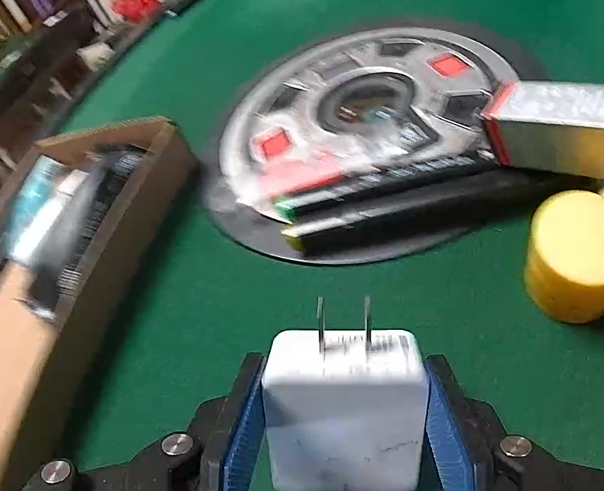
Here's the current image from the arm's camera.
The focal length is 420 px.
the yellow jar at (578, 265) depth (from camera) (cm):
12
the surface at (384, 146) distance from the surface at (469, 93) (cm):
7
camera-nearest of the cardboard box at (6, 330) and the white plug adapter at (345, 413):
white plug adapter
distance from camera to the surface at (14, 16) (cm):
236
proximity winner the silver-red carton at (596, 135) vs the surface at (334, 38):
silver-red carton at (596, 135)
farther from camera (the surface at (469, 93) vs the surface at (293, 31)):
surface at (293, 31)
the surface at (332, 463) depth (from camera) (cm):
11
